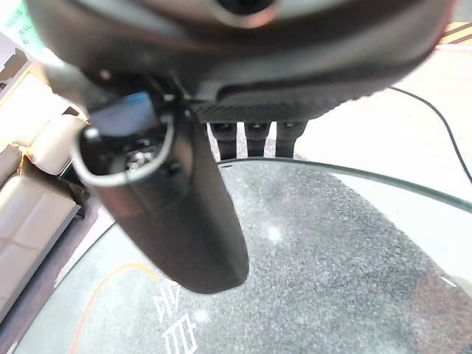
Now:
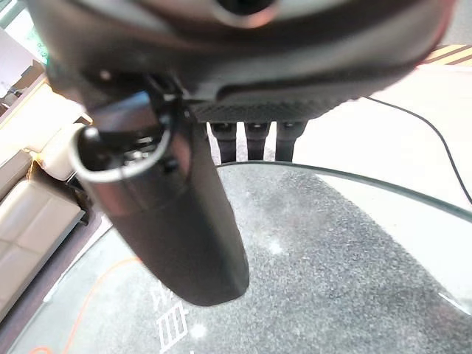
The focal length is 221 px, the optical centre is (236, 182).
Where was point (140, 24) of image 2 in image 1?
on the gripper
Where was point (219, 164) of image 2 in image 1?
[219, 160]
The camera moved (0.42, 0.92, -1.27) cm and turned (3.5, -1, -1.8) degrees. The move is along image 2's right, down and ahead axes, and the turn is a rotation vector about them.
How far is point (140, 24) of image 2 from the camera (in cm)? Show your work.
In image 1: it moves with the camera, so can't triangulate
Estimated depth ≈ 4.3 cm
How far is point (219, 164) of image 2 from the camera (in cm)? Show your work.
In image 1: (219, 160)
Lens distortion: small
Without the rotation = (219, 160) rotated by (-3.5, 1, 1.8) degrees = (223, 173)
Parallax in y = 173 - 164 = 9 px, too small to triangulate
Estimated depth ≈ 16.1 cm
